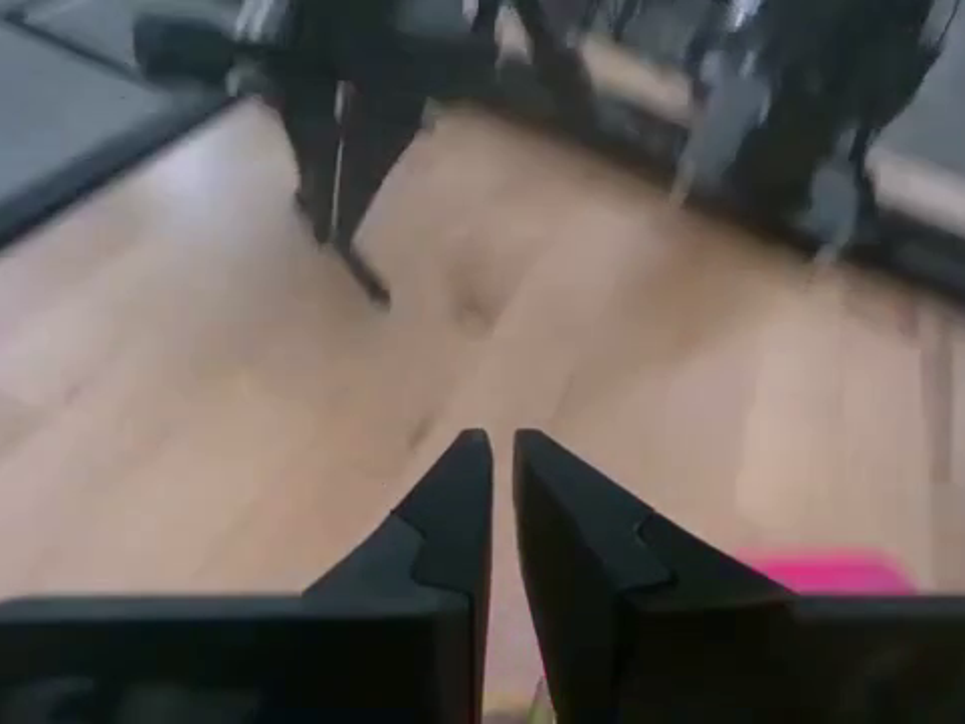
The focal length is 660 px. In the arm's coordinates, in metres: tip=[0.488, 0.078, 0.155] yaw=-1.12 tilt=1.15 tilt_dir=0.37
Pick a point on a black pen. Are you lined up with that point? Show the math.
Black pen: at (356, 266)
Where the gripper would land if lowered straight down: below the image
Offset right in the image ≈ -0.035 m
Offset up in the image ≈ 0.230 m
Image right, in the arm's axes = (cos(yaw), sin(yaw)) = (cos(-1.12), sin(-1.12)) = (0.436, -0.900)
Image up, in the arm's axes = (-sin(yaw), cos(yaw)) = (0.900, 0.436)
Move = offset right · image right + offset up · image up = -0.035 · (0.436, -0.900) + 0.230 · (0.900, 0.436) = (0.192, 0.132) m
Target = tip + move = (0.488, 0.078) + (0.192, 0.132) = (0.680, 0.210) m
Distance to move = √(0.192² + 0.132²) = 0.233 m
Lined up (within 0.02 m)? 0.233 ≥ 0.02, so no
